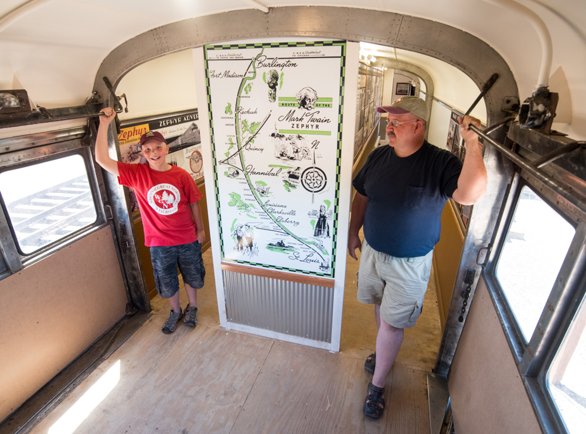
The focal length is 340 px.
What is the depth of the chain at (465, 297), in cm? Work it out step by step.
Opposite edges: (471, 268), (459, 321)
Real span ≈ 39.5 cm
Span in pixels = √((471 - 459)² + (321 - 268)²) = 54 px
Distance from the camera = focal length · real span / span in pixels = 340 · 39.5 / 54 = 248.7 cm
